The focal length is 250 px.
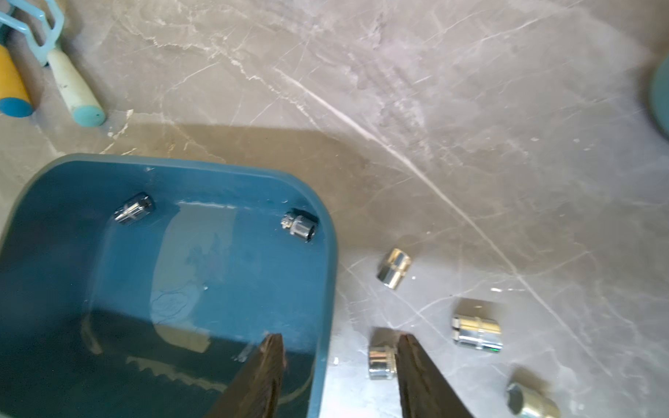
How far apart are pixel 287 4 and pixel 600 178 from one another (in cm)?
31.5

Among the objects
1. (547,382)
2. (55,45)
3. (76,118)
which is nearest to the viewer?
(547,382)

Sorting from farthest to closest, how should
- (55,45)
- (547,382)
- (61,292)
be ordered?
(55,45)
(61,292)
(547,382)

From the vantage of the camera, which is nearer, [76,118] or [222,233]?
[222,233]

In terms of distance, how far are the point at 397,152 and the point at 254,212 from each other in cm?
13.4

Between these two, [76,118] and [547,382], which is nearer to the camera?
[547,382]

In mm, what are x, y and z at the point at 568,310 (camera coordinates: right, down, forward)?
(162, 66, 173)

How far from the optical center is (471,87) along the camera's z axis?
0.694 ft

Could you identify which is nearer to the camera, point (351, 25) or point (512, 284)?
point (512, 284)

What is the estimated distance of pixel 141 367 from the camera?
20.6cm

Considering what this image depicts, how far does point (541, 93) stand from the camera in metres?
0.20

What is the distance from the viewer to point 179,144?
0.811ft

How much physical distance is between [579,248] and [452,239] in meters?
0.09

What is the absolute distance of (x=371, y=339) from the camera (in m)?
0.19

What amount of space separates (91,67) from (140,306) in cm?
26.9

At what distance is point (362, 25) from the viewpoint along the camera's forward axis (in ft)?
0.79

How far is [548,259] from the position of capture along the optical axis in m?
0.18

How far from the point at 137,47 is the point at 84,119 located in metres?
0.10

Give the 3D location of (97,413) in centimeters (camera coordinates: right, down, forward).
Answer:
(-17.0, 13.7, 17.7)

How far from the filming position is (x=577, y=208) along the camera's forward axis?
0.602 ft

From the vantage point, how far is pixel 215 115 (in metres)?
0.25

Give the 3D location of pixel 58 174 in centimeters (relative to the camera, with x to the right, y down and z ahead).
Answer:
(-20.0, -2.3, 17.7)

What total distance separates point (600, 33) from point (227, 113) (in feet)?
1.09
